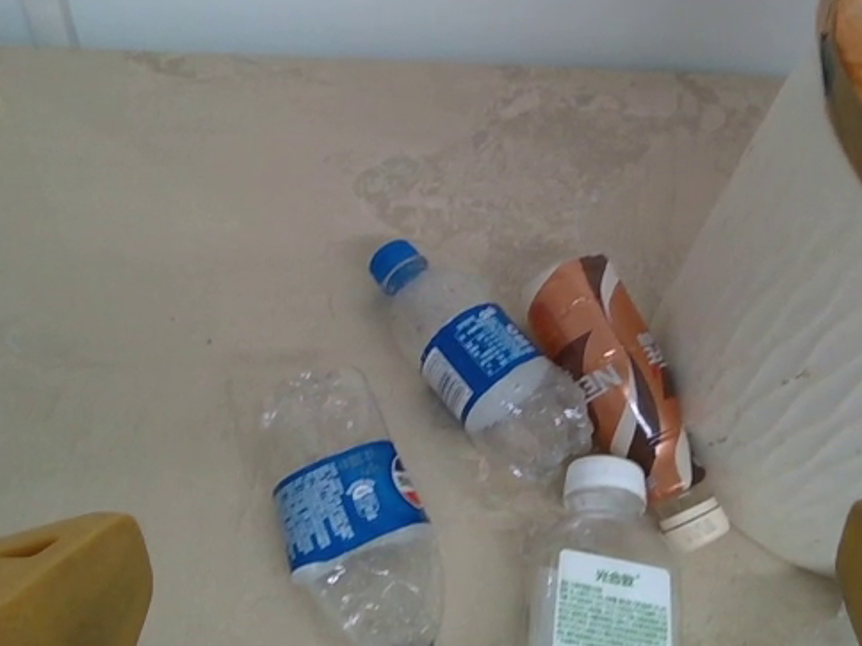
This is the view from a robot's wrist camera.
With the camera's rightward direction counted as positive, is the sideways correction the gripper needs to line up with the blue cap at (399, 262) negative or positive?
Negative.
Gripper's trailing side when heading for the blue-labelled bottle at (358, 538), camera view: left or right?
Right.
